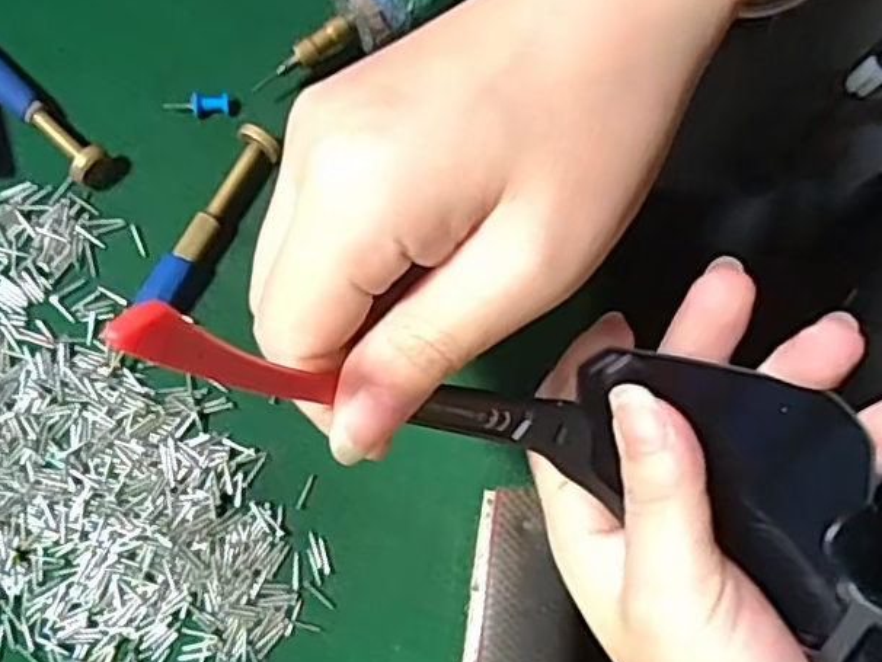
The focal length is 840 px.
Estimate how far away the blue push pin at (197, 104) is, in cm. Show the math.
Edges: (164, 105), (238, 107)
Physical size ≈ 2.6 cm
Size in the image = √((238 - 164)² + (107 - 105)²) = 74 px
Depth = focal length × physical size / size in the image = 840 × 2.6 / 74 = 29.5 cm
